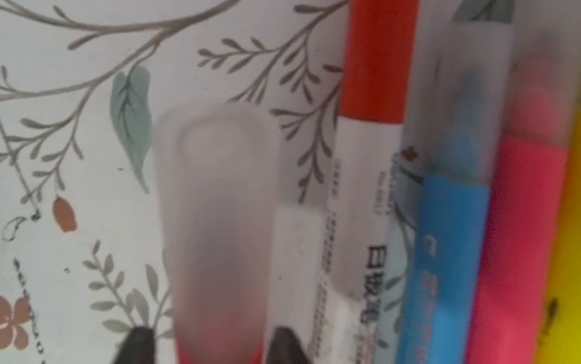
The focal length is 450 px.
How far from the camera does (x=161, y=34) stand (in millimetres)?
117

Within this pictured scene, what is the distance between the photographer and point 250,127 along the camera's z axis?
124 mm

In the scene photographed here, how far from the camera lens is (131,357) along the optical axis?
0.279 feet

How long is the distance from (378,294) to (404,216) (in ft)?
0.075

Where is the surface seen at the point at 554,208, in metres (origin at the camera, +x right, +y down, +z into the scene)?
(0.061, 0.004, 0.122)

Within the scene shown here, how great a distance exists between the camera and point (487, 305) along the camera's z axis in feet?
0.416

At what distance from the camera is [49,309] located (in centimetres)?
13.3

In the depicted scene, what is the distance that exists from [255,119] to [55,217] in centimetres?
6.5

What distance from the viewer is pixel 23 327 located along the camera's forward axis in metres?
0.134

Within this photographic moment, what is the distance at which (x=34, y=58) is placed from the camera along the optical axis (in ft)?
0.379

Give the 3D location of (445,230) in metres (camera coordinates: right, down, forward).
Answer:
(0.036, 0.010, 0.121)

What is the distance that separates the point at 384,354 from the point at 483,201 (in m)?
0.050

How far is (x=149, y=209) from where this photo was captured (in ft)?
0.419

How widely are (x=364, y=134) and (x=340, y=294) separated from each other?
1.47 inches

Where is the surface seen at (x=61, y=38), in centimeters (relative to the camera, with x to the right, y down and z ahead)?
(-6.5, -3.8, 11.5)

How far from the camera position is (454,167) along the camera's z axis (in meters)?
0.120

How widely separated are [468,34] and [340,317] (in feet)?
0.243
